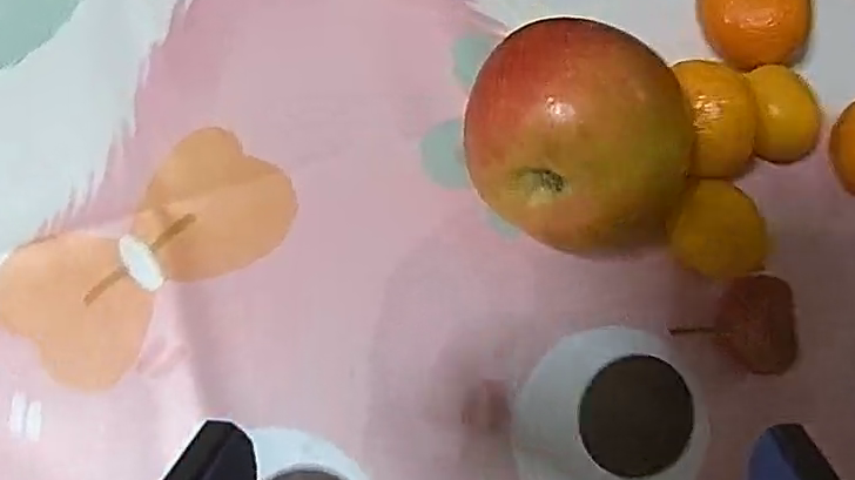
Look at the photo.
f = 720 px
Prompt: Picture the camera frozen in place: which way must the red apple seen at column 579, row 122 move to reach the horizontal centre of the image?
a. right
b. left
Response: b. left

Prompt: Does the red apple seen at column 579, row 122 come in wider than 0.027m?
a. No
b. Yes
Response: b. Yes

